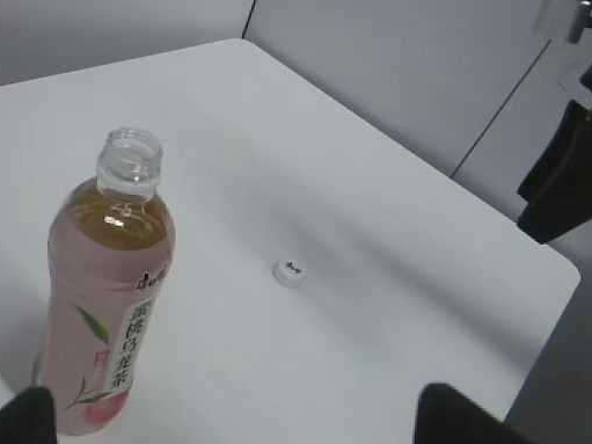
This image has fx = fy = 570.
Input: If the picture were mirrored horizontally, on which side of the white cap at [289, 271] would the bottle at [111, 238] show up, right or left?
Output: Right
Input: If the camera may only move in a straight line, which of the bottle at [111, 238] or the white cap at [289, 271] is the shorter trip to bump?
Output: The bottle
Input: A vertical line starts at the photo's centre and slides sideways. To reach a side edge without ever crossing the bottle at [111, 238], which way should it slide, right or left?
Output: Right
